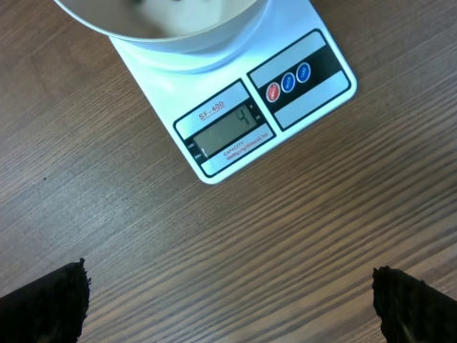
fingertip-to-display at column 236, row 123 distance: 6.9 inches.
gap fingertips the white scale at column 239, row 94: 7.2 inches.
